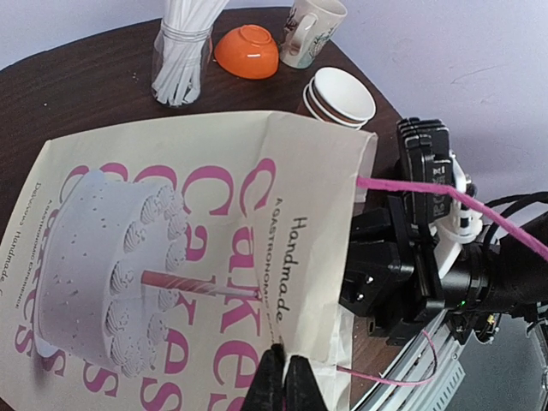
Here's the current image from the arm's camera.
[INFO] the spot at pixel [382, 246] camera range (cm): 17.2
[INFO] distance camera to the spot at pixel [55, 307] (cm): 14.0
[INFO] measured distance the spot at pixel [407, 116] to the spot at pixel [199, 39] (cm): 52.0
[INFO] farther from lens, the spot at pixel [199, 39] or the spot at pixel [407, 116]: spot at pixel [407, 116]
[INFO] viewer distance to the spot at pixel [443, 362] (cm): 37.0
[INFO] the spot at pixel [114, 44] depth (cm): 37.1
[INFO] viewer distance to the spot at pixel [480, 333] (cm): 42.5
